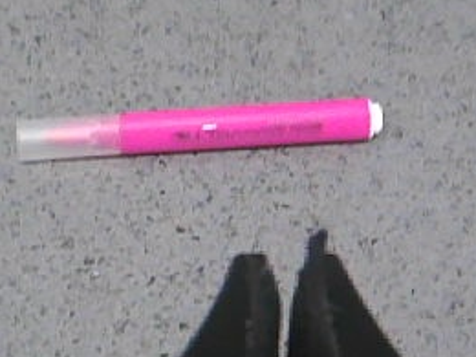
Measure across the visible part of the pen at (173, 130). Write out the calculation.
Real size: about 13.1 cm
Edge pixels: (16, 140), (382, 118)
Size in the image = sqrt((382 - 16)^2 + (140 - 118)^2) = 367 px
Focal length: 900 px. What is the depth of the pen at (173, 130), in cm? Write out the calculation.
Depth = focal length * real size / size in the image = 900 * 13.1 / 367 = 32.1 cm
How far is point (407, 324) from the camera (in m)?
0.299
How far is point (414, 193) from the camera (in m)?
0.332
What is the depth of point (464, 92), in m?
0.366
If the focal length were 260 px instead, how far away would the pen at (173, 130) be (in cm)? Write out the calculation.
Depth = focal length * real size / size in the image = 260 * 13.1 / 367 = 9.3 cm
